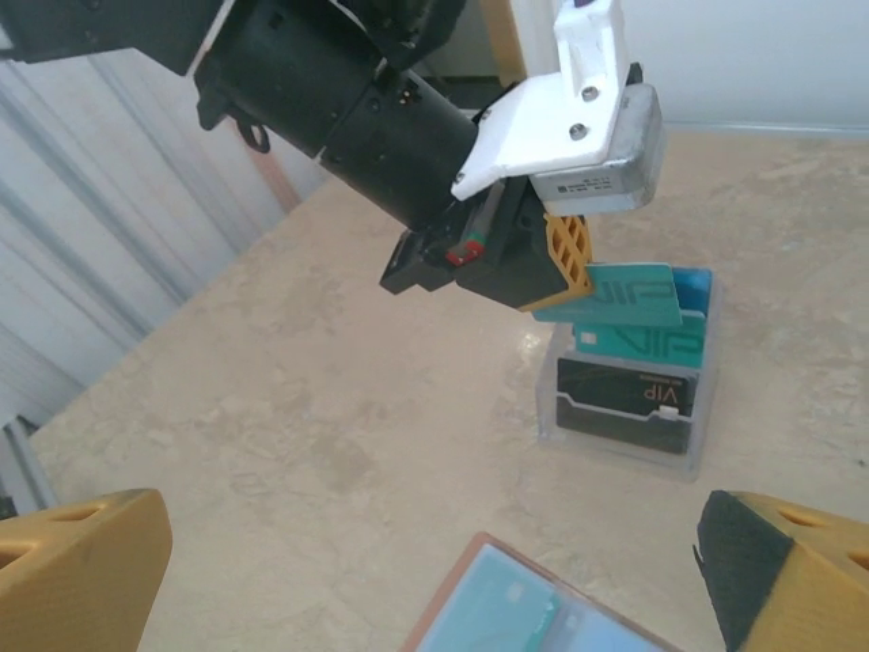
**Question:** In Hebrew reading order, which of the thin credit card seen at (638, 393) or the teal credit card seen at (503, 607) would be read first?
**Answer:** The thin credit card.

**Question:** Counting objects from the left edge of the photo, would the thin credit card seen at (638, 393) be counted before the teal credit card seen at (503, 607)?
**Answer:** No.

